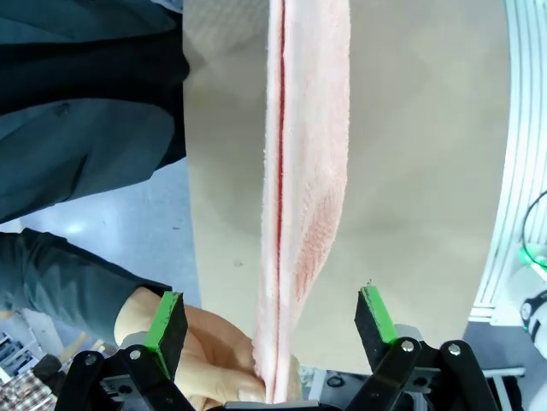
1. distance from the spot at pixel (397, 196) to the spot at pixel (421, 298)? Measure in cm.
about 21.4 cm
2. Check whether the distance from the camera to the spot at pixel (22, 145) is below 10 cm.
no
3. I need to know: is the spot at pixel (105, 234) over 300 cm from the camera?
no
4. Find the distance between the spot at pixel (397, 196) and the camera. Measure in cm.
about 50.2 cm
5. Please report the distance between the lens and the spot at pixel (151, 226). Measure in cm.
about 178.8 cm
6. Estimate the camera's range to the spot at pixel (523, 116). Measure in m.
about 0.499 m
